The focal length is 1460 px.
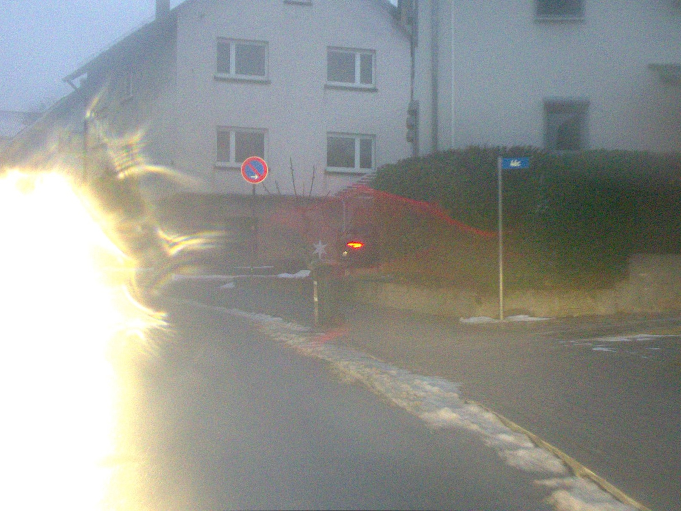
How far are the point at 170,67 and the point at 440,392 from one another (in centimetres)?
3867

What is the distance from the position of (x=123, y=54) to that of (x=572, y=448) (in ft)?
150

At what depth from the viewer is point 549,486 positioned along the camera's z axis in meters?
8.97

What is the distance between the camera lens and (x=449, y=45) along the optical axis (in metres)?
26.3

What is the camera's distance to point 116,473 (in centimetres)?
925

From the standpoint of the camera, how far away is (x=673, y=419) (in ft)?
35.3

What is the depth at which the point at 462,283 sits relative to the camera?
22.2m

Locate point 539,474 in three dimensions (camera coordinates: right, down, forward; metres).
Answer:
(1.29, 1.41, 9.46)

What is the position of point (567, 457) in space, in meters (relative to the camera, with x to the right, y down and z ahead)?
(1.46, 1.29, 9.39)

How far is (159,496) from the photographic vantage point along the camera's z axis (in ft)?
27.6

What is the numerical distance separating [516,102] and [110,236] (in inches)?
968

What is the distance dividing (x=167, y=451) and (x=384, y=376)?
4336 millimetres

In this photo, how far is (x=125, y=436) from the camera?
10661 millimetres

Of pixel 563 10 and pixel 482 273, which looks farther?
pixel 563 10

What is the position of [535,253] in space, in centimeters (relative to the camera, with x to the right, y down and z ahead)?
(279, -3, 2093)

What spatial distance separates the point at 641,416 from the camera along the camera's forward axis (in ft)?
35.6

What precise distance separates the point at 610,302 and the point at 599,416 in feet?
32.9

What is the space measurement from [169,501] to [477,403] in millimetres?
4743

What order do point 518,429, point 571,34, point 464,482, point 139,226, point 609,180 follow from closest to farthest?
point 464,482 → point 518,429 → point 609,180 → point 571,34 → point 139,226

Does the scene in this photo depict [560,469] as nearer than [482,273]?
Yes

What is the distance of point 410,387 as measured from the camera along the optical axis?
13432 millimetres

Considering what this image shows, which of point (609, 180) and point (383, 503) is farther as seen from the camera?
point (609, 180)

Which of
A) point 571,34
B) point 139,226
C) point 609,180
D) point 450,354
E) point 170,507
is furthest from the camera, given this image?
point 139,226
